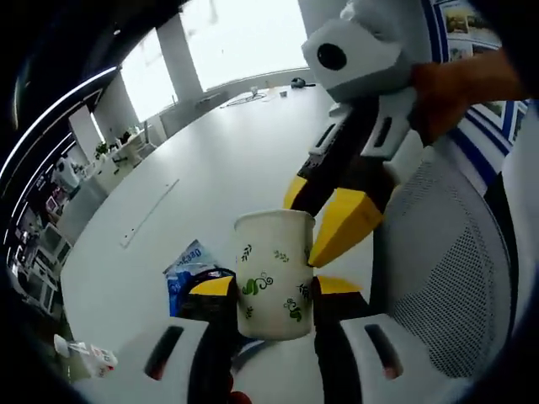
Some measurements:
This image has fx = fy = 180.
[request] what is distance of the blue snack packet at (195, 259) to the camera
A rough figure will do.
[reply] 271 mm
